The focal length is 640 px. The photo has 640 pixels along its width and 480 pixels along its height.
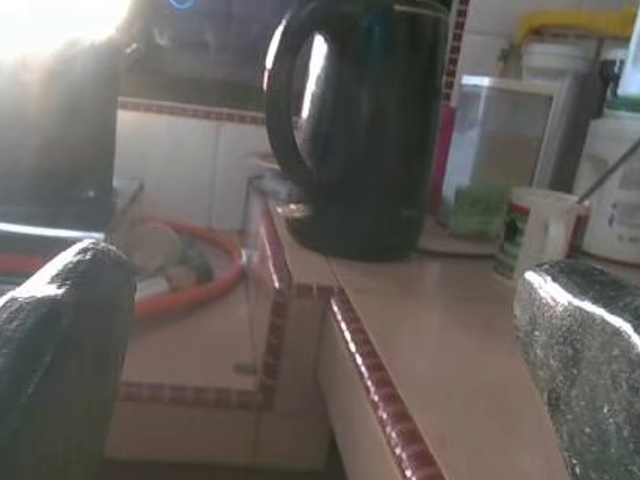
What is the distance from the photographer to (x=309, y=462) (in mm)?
563

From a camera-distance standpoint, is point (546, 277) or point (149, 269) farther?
point (149, 269)

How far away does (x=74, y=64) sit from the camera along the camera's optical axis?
66.7cm

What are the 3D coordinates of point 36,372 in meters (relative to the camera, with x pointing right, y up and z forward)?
(-0.029, -0.014, 0.063)

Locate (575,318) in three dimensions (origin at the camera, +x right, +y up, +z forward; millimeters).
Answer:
(34, -10, 86)

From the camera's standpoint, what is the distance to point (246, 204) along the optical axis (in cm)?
99.8

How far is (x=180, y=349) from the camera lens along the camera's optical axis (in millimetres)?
603

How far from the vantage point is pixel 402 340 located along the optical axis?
45.1 cm

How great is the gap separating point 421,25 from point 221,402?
15.29 inches

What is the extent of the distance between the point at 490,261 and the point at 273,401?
11.76 inches

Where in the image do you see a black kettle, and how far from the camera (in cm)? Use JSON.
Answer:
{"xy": [360, 110], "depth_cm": 60.3}

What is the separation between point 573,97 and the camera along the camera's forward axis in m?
0.949

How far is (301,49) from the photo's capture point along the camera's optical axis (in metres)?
0.575

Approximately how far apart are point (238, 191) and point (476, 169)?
0.400 m

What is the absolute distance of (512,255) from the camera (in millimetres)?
621

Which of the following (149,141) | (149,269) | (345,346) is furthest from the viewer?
(149,141)

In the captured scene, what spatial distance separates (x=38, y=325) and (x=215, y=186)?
96.6 centimetres

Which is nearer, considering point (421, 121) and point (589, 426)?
point (589, 426)
